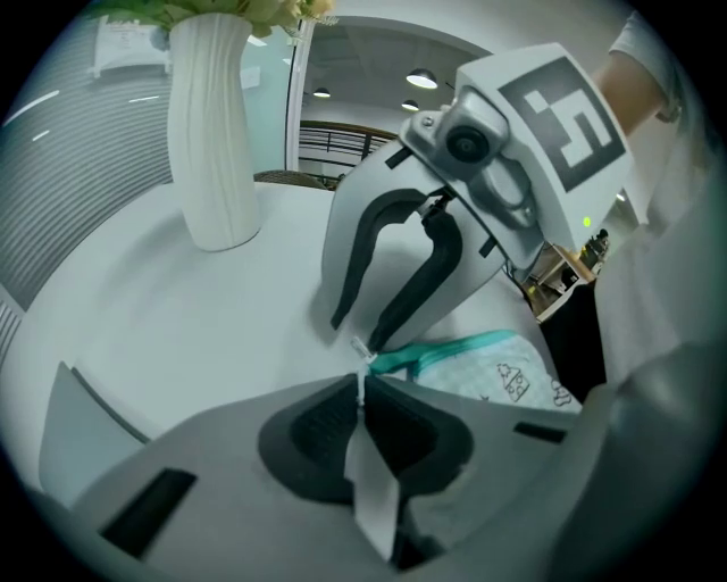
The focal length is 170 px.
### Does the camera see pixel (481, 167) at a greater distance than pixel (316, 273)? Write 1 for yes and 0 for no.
0

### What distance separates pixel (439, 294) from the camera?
Roughly 0.11 m

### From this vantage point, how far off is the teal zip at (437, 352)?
Roughly 0.11 m

